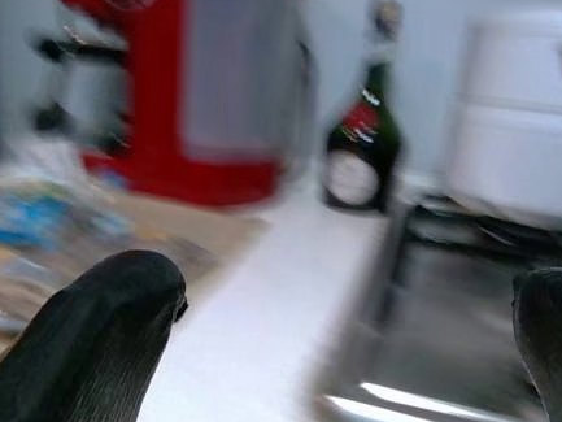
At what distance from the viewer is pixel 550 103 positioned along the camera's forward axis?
0.41 metres

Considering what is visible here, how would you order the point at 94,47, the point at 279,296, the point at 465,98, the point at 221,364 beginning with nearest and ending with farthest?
the point at 221,364
the point at 279,296
the point at 465,98
the point at 94,47

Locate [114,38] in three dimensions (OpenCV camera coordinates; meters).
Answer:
(-0.180, -0.187, 0.584)

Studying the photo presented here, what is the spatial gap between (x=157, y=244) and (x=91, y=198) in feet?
0.18

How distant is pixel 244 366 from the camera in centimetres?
25.7

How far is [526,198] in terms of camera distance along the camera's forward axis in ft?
1.41

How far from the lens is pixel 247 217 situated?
538 mm

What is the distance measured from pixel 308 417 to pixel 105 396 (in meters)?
0.17

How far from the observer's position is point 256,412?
0.22m

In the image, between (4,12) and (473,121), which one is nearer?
(473,121)

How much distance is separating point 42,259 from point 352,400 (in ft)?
0.59

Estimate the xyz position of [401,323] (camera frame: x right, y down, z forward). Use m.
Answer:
(0.068, 0.063, 0.291)

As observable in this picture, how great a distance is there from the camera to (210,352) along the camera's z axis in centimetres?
26.7

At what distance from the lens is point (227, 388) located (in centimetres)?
23.8

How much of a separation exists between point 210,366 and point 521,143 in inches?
12.52

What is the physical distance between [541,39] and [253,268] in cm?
28.9

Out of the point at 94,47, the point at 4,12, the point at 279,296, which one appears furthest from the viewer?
the point at 4,12

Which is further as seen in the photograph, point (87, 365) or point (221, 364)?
point (221, 364)

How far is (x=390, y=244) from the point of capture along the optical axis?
18.19 inches

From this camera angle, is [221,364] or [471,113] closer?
[221,364]

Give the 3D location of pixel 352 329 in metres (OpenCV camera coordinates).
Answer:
(0.040, 0.066, 0.288)

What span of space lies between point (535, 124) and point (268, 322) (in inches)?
10.91

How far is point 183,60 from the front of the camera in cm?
51.8
